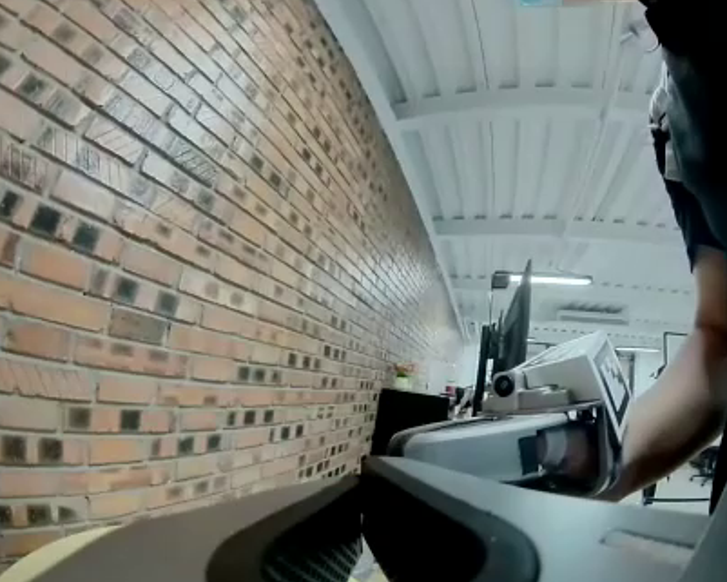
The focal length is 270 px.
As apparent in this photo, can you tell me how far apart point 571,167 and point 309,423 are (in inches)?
110.34

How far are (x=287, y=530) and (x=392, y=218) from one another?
1759 mm

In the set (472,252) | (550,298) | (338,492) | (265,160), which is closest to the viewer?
(338,492)

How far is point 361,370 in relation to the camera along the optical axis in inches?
54.01

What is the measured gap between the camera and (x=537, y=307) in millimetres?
4511

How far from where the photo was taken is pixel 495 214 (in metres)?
2.92

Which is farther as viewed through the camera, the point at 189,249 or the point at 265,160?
the point at 265,160

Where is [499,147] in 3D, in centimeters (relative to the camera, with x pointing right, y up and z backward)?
(111.4, 121.3, -205.2)

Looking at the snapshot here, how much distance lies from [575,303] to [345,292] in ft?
16.13

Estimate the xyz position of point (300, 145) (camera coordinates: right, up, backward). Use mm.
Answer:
(-212, 496, -879)

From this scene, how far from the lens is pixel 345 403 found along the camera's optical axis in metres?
1.20

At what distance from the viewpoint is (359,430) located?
136.9 cm

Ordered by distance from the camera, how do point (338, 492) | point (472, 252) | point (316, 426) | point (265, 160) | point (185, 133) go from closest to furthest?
point (338, 492) → point (185, 133) → point (265, 160) → point (316, 426) → point (472, 252)

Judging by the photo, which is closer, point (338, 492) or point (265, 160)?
point (338, 492)

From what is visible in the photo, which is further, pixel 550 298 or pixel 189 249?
pixel 550 298

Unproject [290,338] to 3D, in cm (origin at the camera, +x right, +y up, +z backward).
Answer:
(-23.6, -15.1, -86.0)

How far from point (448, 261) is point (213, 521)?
4257 millimetres

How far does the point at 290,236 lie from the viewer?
85.4 cm

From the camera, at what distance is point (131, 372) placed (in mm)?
410

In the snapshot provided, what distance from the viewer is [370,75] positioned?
134.1cm

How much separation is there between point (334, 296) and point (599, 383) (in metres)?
1.01

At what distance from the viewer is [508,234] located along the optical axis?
2.88 metres

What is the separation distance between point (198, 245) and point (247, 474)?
0.64 metres
